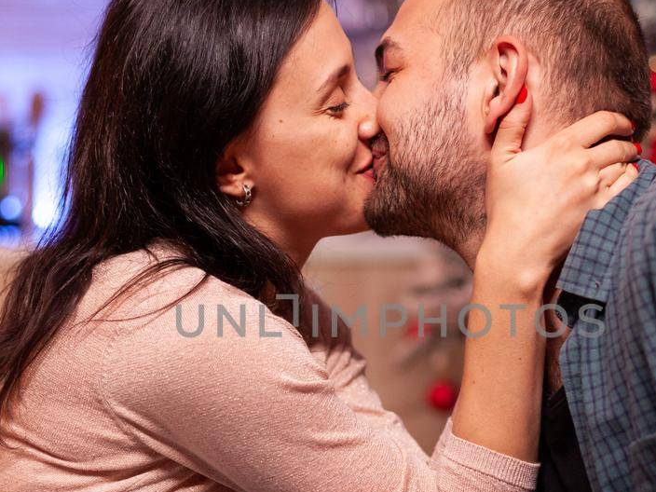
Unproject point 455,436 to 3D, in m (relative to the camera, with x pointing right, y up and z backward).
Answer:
(0.13, -0.19, -1.44)

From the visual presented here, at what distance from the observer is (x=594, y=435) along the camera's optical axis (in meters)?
1.28

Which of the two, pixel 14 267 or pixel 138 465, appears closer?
pixel 138 465

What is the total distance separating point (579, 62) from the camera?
1.60m

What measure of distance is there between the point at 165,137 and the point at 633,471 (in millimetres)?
681

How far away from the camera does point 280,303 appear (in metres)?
1.70

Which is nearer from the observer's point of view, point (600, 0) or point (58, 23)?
point (600, 0)

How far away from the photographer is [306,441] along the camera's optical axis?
140cm

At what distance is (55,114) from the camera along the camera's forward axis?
157 inches

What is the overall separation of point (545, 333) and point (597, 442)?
22cm

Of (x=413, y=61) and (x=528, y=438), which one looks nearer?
(x=528, y=438)

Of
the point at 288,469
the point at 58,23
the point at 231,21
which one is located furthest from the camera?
the point at 58,23

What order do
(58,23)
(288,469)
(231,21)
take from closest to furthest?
(288,469) → (231,21) → (58,23)

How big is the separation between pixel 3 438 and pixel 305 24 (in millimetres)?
581

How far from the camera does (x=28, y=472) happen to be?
1452 mm

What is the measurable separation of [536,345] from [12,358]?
1.75 ft

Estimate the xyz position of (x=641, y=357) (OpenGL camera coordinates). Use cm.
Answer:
(26, -9, -118)

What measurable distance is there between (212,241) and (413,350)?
183cm

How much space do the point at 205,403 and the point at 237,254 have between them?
30cm

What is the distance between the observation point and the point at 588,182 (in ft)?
4.89

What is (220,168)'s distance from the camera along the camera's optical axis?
5.64 ft

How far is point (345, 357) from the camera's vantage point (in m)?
1.75

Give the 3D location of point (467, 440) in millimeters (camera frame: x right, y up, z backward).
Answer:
(139, -193, -1422)
